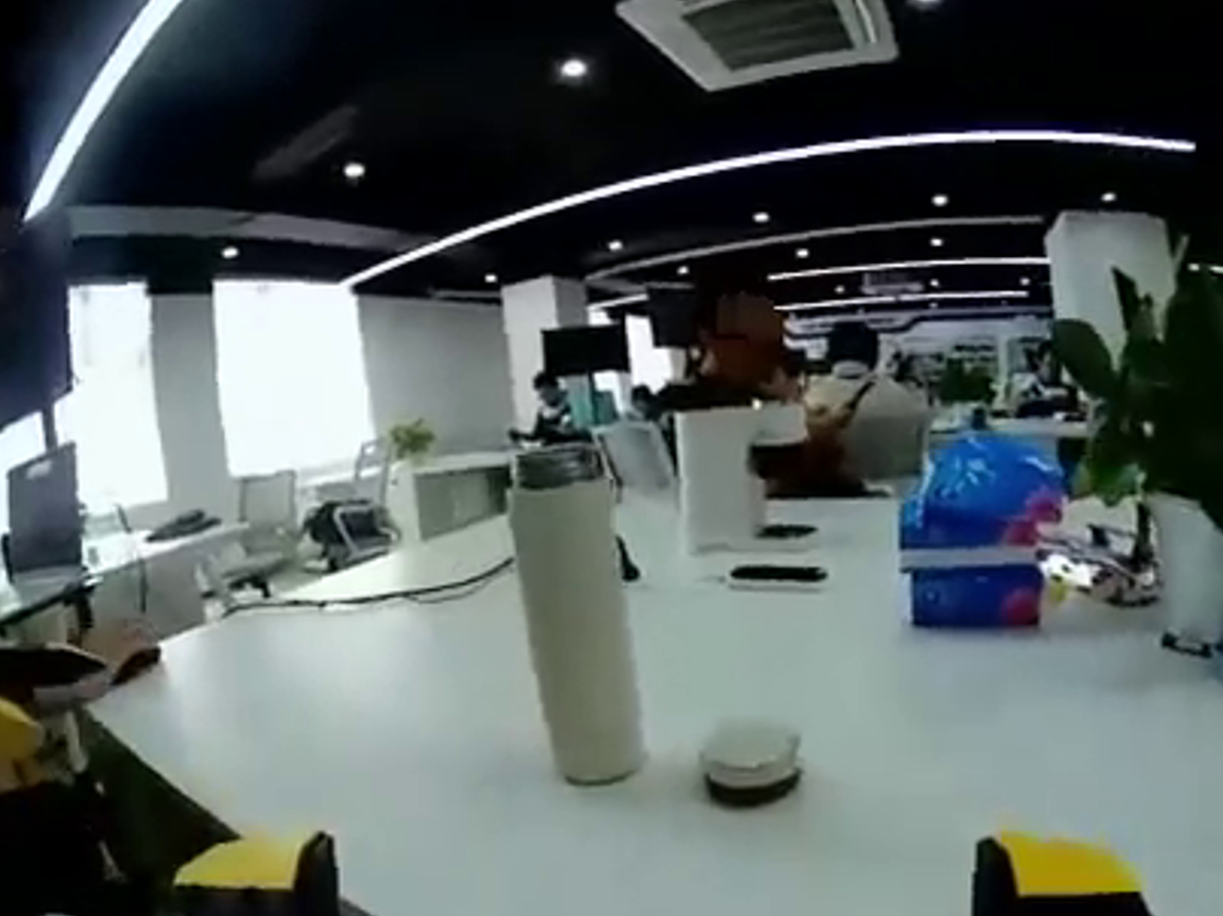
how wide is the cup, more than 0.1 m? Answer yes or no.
no
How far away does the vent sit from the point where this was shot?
1.919 m
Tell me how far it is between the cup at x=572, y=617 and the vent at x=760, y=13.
2.813 m
